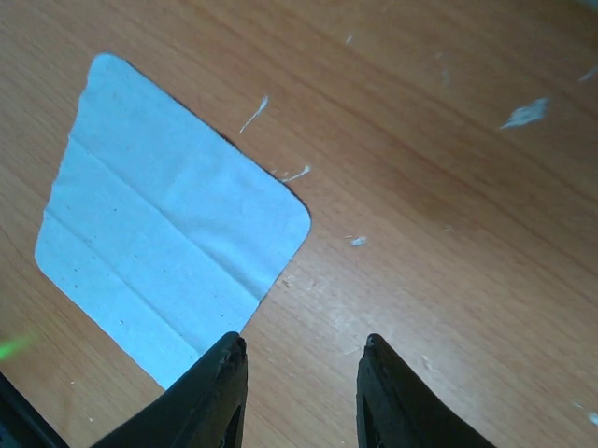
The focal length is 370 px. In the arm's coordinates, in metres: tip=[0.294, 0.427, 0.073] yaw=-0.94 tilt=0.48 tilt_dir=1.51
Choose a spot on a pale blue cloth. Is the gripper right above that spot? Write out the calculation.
Pale blue cloth: pixel (169, 233)
Spot straight below the gripper: (358, 277)
Error right in the picture ≈ -0.094 m
Error up in the picture ≈ 0.012 m
Picture right, in the arm's axes = (cos(yaw), sin(yaw)) = (cos(-0.94), sin(-0.94)) = (0.590, -0.808)
Picture up, in the arm's axes = (-sin(yaw), cos(yaw)) = (0.808, 0.590)
Move = error right × picture right + error up × picture up = -0.094 × (0.590, -0.808) + 0.012 × (0.808, 0.590) = (-0.046, 0.083) m
New position = tip + move = (0.294, 0.427) + (-0.046, 0.083) = (0.248, 0.510) m
Distance to move = √((-0.046)² + 0.083²) = 0.095 m
Lined up (within 0.02 m)? 0.095 ≥ 0.02, so no
